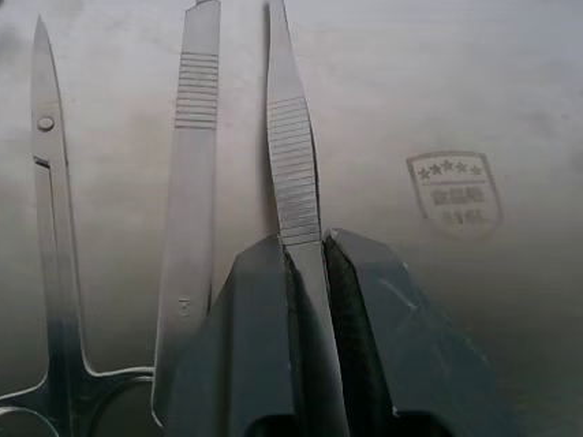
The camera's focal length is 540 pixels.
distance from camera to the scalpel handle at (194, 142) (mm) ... 118
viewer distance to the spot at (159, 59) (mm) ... 128
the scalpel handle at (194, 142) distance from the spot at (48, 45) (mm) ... 46
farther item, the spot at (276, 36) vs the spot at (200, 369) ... spot at (276, 36)
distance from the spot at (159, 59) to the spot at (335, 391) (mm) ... 87
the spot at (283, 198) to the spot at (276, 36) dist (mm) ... 48
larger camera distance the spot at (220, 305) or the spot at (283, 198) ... spot at (283, 198)
